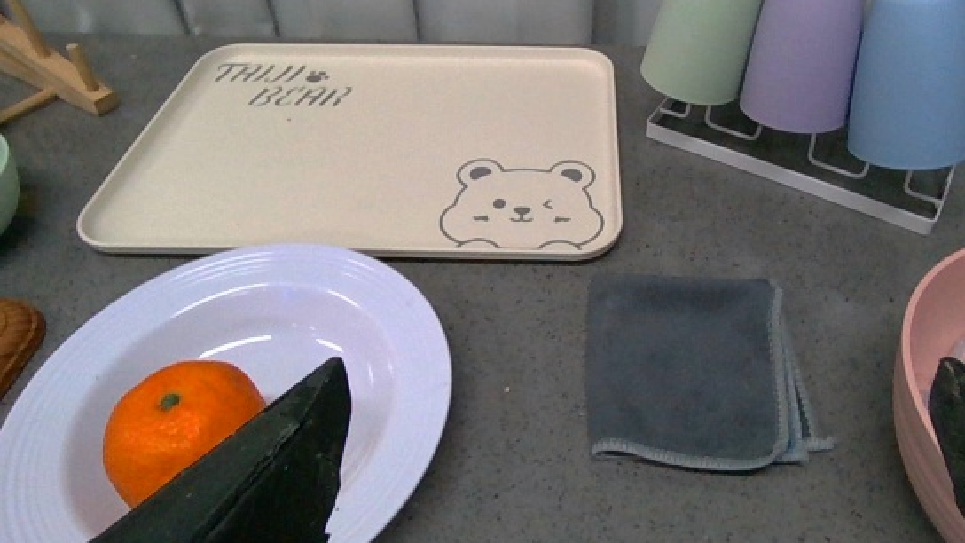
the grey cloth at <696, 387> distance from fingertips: 12.2 inches
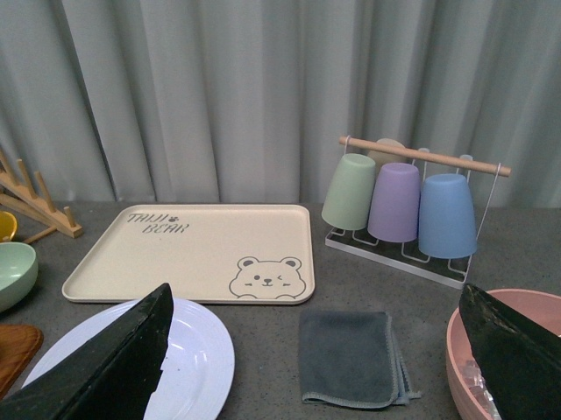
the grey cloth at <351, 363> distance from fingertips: 13.7 inches
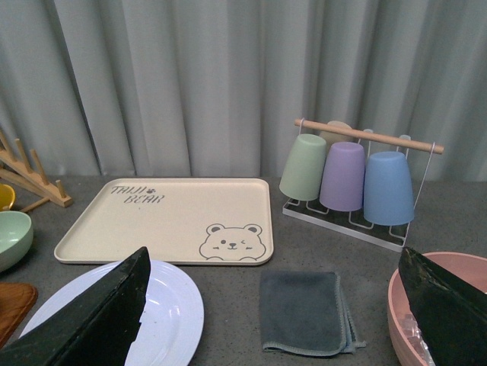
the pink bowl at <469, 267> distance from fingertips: 15.8 inches
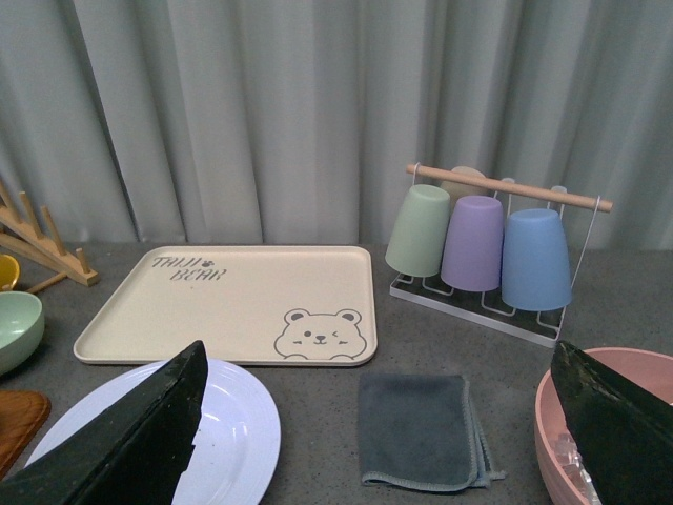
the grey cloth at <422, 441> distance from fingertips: 13.6 inches
